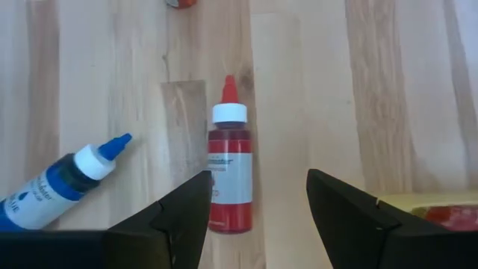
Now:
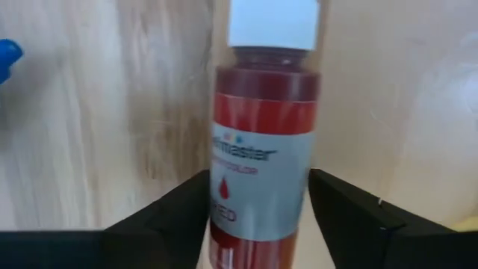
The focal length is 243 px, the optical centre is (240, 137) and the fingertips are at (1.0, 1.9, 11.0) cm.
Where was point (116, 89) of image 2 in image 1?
[164, 151]
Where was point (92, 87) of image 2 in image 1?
[154, 151]
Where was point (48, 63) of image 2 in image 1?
[137, 142]
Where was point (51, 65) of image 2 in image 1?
[137, 143]
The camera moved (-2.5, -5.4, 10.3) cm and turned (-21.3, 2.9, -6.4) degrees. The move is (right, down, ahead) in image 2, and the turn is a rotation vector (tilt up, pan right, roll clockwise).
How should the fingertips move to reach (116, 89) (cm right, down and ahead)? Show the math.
Match in image 1: (164, 151)
Lens distortion: small
Without the rotation = (164, 151) rotated by (21.3, -2.9, 6.4) degrees = (150, 47)
Shift in y = 47 - 89 = -42 px
Pixels from centre = 47 - 137 = -90 px
Depth = (focal length * move down - pixels from centre * move ahead) / shift = (243 * (-5.4) - (-90) * 10.3) / (-42) = (-1312.2 - (-927)) / (-42) = -385.2 / (-42) = 9.2 cm
Right of the camera = (x - centre x) * depth / focal length = (116 - 240) * 9.2 / 243 = -4.7 cm
Down from the camera = (y - centre y) * depth / focal length = (89 - 137) * 9.2 / 243 = -1.8 cm
From the fingertips = (right, down, depth) - fingertips = (-4.7, -1.8, 9.2) - (1.0, 1.9, 11.0) = (-5.7, -3.7, -1.8) cm
If I closed now, would that point be between the fingertips? no
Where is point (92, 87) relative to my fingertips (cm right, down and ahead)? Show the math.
Match in image 1: (154, 151)
Lens distortion: small
Without the rotation = (154, 151) rotated by (21.3, -2.9, 6.4) degrees = (139, 46)
Shift in x = 139 - 92 = 47 px
Pixels from centre = 139 - 240 = -101 px
Depth = (focal length * move right - pixels from centre * move ahead) / shift = (243 * (-2.5) - (-101) * 10.3) / 47 = (-607.5 - (-1040.3)) / 47 = 432.8 / 47 = 9.2 cm
Right of the camera = (x - centre x) * depth / focal length = (92 - 240) * 9.2 / 243 = -5.6 cm
Down from the camera = (y - centre y) * depth / focal length = (87 - 137) * 9.2 / 243 = -1.9 cm
From the fingertips = (right, down, depth) - fingertips = (-5.6, -1.9, 9.2) - (1.0, 1.9, 11.0) = (-6.6, -3.8, -1.8) cm
If I closed now, would that point be between the fingertips? no
